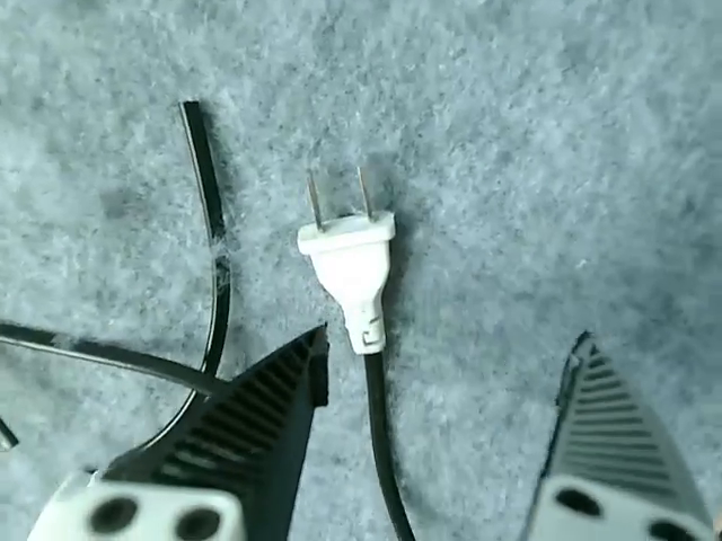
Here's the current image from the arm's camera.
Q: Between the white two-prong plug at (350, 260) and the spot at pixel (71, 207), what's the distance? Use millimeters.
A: 69mm.
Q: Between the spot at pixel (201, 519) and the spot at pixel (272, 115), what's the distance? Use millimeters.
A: 81mm.
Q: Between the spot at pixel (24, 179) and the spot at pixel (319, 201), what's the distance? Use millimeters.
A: 71mm.
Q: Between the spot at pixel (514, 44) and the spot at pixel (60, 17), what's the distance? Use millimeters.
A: 94mm.
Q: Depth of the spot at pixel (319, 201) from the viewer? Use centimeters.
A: 12.2cm.
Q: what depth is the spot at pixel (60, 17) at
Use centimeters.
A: 10.6cm.
